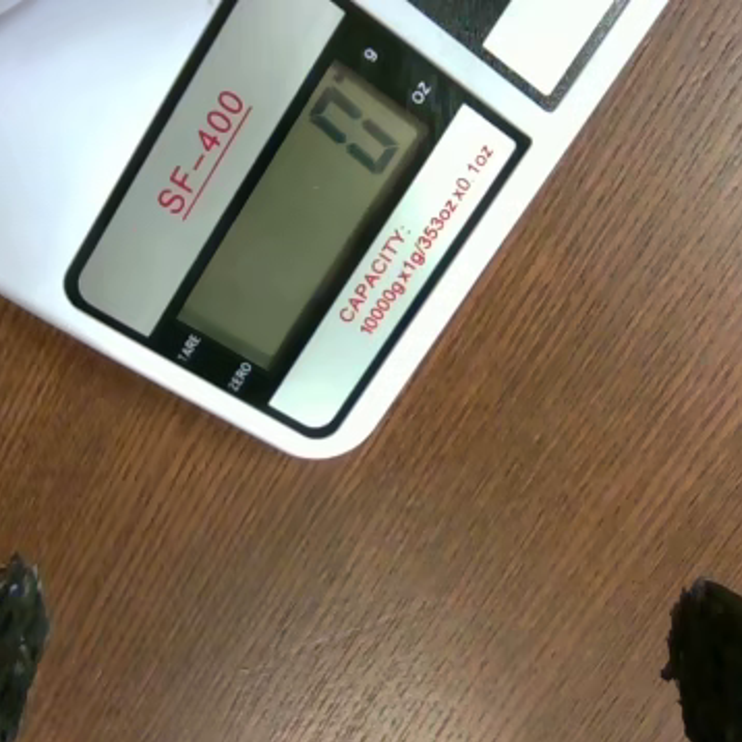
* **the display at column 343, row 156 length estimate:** 5 centimeters
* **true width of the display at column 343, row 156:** 2 centimeters
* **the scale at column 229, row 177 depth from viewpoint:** 11 centimeters
